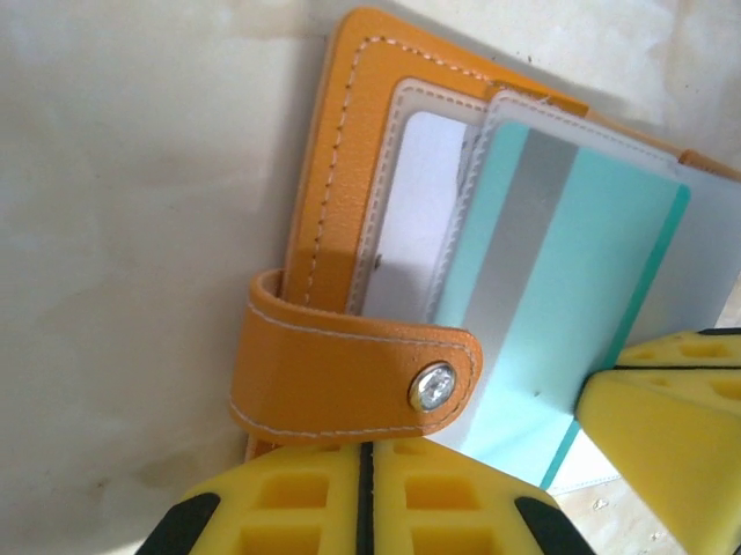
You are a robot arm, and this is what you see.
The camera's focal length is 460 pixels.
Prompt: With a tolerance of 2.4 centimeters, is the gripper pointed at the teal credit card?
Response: nope

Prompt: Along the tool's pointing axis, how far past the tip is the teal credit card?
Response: 2.0 centimeters

